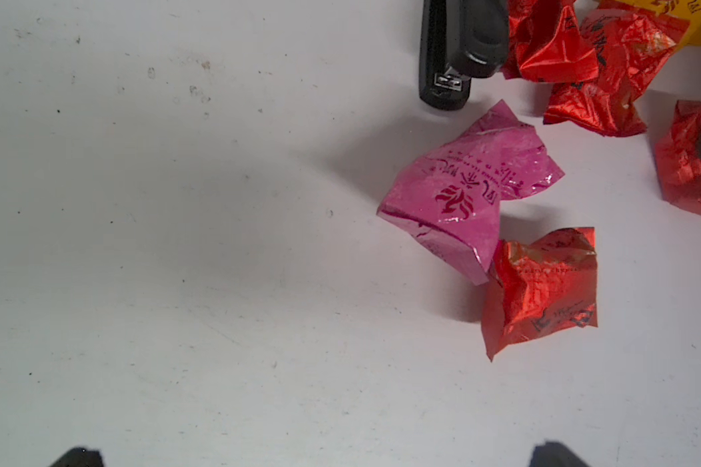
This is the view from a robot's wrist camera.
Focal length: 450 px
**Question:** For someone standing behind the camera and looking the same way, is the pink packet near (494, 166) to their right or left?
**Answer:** right

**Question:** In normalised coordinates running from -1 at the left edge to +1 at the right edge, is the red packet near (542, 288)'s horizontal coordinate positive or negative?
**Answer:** positive

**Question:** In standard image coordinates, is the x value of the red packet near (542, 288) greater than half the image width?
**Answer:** yes

